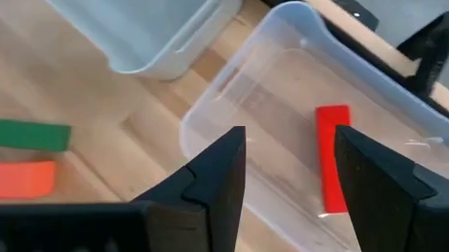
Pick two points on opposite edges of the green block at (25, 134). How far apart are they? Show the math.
Actual span ≈ 2.4 cm
Edge pixels: (24, 148), (26, 123)
Span in the image = √((26 − 24)² + (148 − 123)²) = 25 px
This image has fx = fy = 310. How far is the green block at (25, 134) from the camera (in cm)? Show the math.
Depth = focal length × actual span ÷ span in the image = 310 × 2.4 ÷ 25 = 29.8 cm
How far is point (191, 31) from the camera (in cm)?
24.1
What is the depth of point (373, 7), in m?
1.177
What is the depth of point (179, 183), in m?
0.066
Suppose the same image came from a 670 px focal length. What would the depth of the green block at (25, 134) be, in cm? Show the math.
Depth = focal length × actual span ÷ span in the image = 670 × 2.4 ÷ 25 = 64.3 cm
